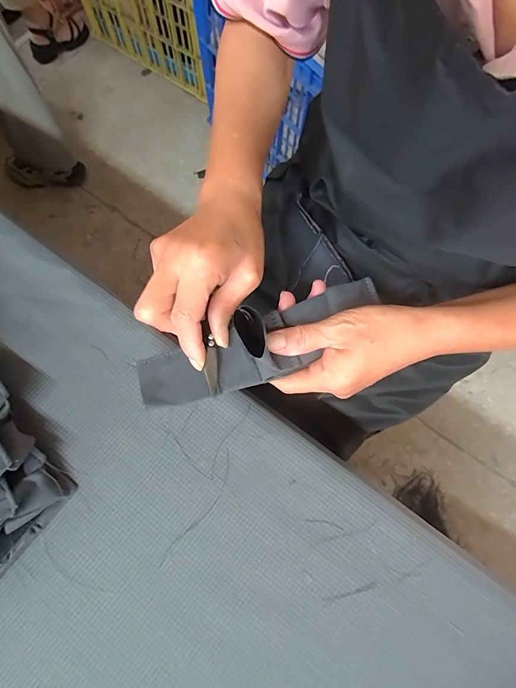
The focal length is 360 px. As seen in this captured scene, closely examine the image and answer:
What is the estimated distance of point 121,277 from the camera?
1.25m

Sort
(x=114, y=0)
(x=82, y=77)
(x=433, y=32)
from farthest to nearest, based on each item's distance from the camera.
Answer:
(x=82, y=77) → (x=114, y=0) → (x=433, y=32)

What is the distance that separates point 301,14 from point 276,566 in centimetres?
40.5

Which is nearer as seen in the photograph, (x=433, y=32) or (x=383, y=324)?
(x=433, y=32)

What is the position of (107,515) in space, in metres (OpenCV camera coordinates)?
(-0.119, 0.135, 0.284)

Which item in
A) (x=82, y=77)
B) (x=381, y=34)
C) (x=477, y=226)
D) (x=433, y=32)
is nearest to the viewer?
(x=433, y=32)

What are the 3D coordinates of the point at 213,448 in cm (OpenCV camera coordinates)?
(-3.7, 8.6, 29.9)

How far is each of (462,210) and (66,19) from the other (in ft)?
6.11

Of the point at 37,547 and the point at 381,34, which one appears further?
the point at 37,547

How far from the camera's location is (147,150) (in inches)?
51.93

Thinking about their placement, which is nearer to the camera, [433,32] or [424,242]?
[433,32]

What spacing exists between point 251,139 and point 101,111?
141.1cm

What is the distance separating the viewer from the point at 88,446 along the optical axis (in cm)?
29.8

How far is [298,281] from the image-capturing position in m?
0.37

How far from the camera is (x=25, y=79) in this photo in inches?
36.43

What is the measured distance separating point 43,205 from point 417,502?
1564 mm

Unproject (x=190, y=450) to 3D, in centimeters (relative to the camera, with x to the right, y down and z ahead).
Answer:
(-5.6, 8.8, 29.8)

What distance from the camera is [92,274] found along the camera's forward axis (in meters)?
1.21

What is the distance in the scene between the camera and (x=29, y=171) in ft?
3.98

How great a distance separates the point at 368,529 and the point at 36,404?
291 mm

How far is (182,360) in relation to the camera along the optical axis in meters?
0.26

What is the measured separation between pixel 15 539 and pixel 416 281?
1.274 feet

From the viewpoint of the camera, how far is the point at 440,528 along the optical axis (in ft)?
3.40
